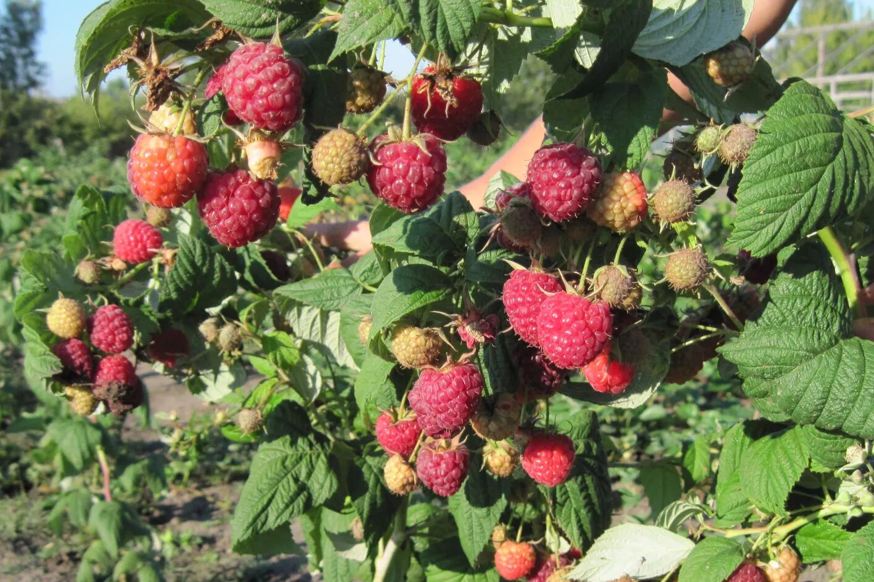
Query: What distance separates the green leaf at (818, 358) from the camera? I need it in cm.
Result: approximately 33.8 cm
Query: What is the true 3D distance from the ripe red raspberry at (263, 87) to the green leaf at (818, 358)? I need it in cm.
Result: approximately 17.1 cm
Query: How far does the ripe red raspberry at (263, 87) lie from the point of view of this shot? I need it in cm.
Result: approximately 28.8 cm
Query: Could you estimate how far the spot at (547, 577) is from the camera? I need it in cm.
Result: approximately 47.0 cm
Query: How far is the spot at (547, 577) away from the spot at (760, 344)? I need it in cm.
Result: approximately 16.5 cm
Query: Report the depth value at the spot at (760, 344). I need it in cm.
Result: approximately 34.3 cm
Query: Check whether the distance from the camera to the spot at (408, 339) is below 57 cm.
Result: yes
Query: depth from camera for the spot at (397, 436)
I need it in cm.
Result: approximately 38.7 cm
